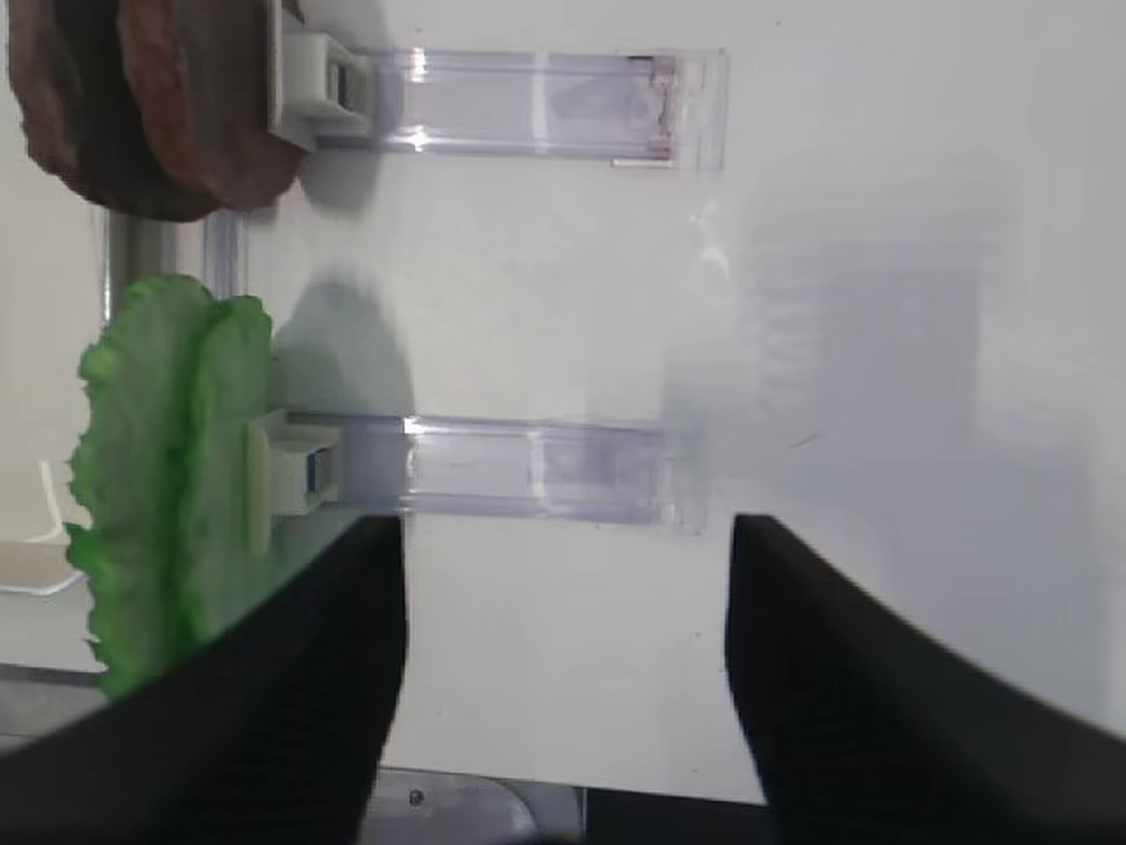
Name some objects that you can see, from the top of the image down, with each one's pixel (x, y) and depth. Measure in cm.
brown toy meat: [196, 71], 21.6 cm
white plastic clip: [317, 87], 25.6 cm
clear plastic rail: [664, 108], 28.9 cm
brown toy meat: [81, 120], 22.1 cm
green toy lettuce: [175, 382], 21.7 cm
clear plastic rail: [387, 465], 30.6 cm
white plastic clip: [292, 469], 26.9 cm

